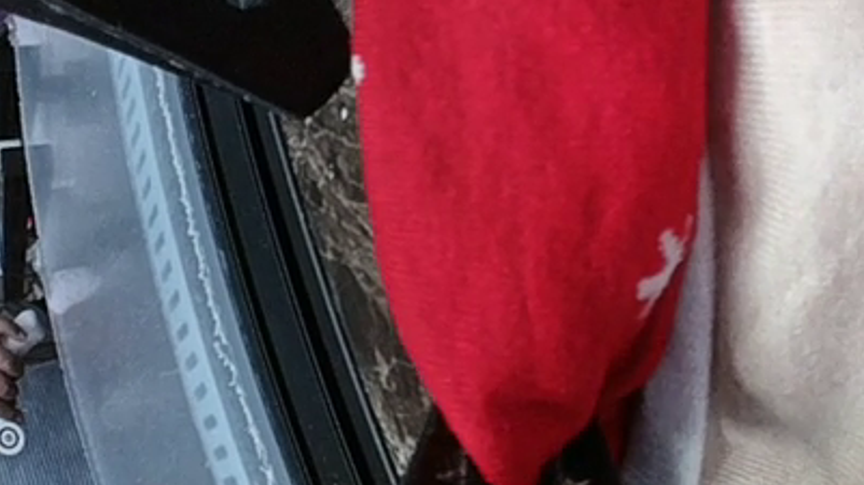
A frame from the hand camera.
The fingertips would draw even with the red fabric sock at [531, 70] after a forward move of 1 cm.
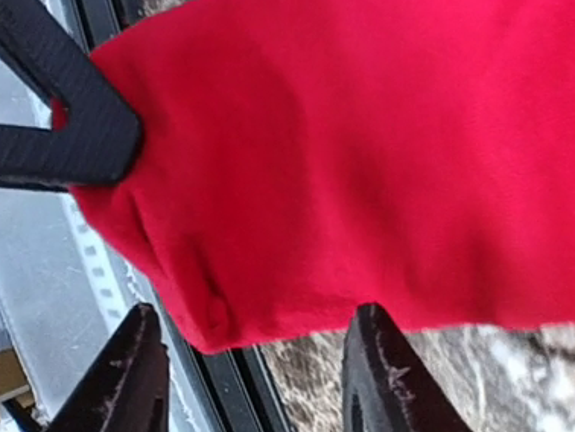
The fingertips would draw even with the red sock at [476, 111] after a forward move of 2 cm.
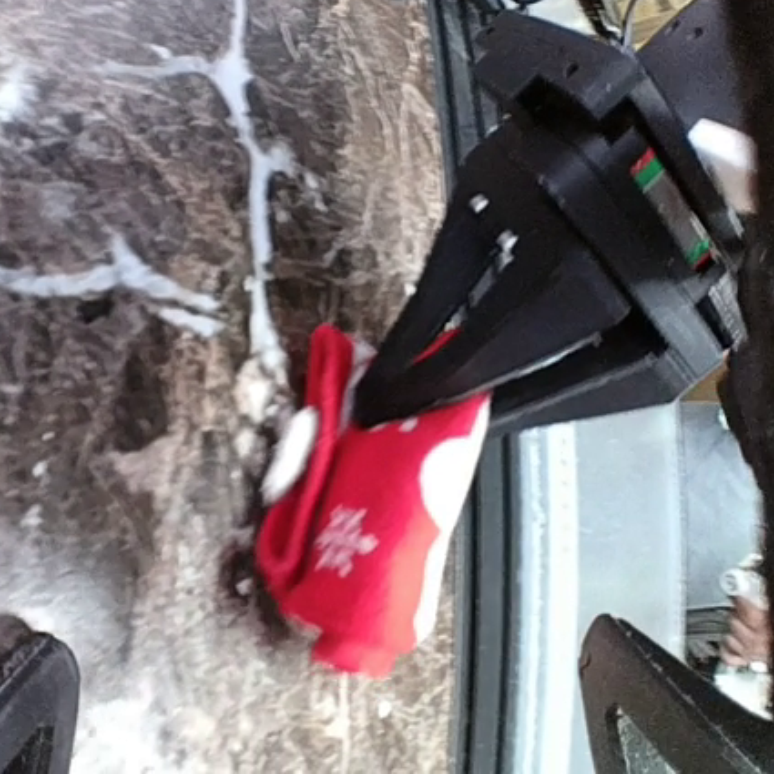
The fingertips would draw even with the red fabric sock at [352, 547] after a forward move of 4 cm.
